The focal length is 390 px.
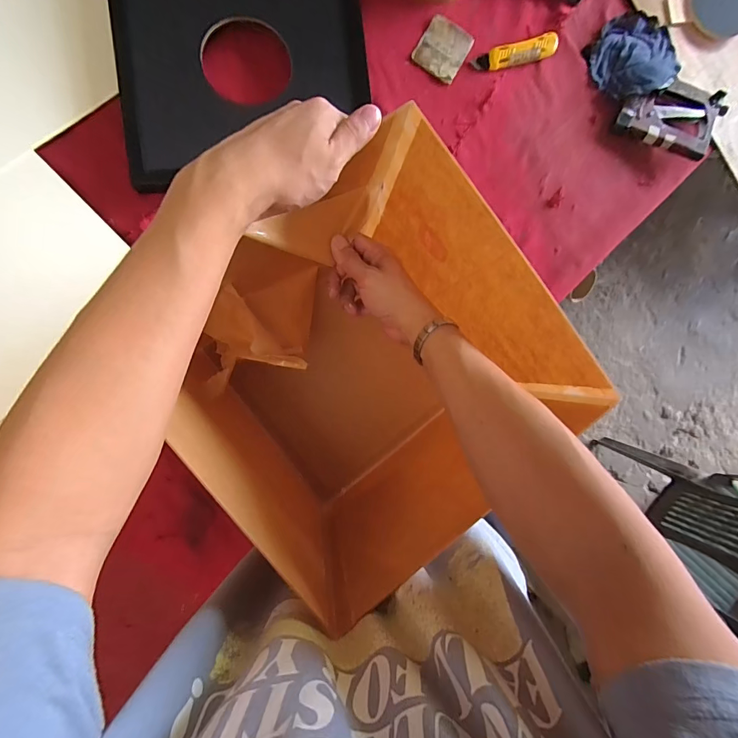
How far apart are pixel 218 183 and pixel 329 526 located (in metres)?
0.418

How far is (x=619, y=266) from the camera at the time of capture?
5.114ft

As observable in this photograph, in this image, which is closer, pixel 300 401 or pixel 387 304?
pixel 387 304

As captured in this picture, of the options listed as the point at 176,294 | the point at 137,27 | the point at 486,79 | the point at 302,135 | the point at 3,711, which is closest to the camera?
the point at 3,711

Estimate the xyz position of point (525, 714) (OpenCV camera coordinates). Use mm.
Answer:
(79, 174, 196)

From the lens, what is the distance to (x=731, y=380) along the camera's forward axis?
1631 mm

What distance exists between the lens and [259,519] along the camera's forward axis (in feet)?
1.083

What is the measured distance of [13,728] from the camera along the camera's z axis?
158 millimetres

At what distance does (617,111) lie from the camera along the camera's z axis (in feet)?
2.202

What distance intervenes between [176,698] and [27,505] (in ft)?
0.499

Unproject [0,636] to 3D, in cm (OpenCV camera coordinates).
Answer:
(-15.9, 11.5, 16.7)

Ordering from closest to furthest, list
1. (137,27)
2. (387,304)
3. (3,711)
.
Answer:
(3,711)
(387,304)
(137,27)

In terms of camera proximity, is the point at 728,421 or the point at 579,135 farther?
the point at 728,421

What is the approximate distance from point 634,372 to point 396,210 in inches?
59.22

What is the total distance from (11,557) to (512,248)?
0.378 meters

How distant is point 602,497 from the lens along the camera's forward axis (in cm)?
22.4

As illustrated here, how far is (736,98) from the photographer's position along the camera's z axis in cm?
71.3

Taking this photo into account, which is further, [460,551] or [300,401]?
[300,401]

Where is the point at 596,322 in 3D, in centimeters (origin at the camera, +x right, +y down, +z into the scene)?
(88.4, -18.2, 150.7)

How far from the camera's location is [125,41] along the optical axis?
558 mm

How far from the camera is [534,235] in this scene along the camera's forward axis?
0.651 m

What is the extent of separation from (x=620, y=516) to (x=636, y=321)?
5.442 feet

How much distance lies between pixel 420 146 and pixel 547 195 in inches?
16.71
